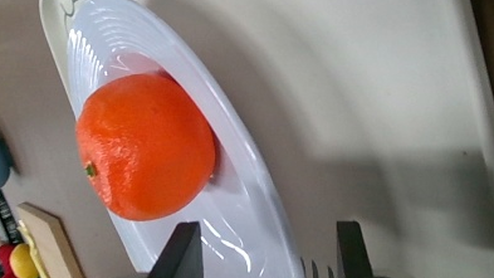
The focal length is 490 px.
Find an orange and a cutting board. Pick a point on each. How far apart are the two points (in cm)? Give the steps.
Orange: at (143, 137), depth ≈ 22.1 cm
Cutting board: at (47, 229), depth ≈ 75.4 cm
Offset in the image plane ≈ 39.2 cm
Depth offset = 75.4 - 22.1 = 53.3 cm
Total distance = √(offset in the image plane² + depth offset²) = √(39.2² + 53.3²) = 66.2 cm
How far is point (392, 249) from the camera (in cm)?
18.9
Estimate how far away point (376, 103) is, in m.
0.17
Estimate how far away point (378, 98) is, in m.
0.17
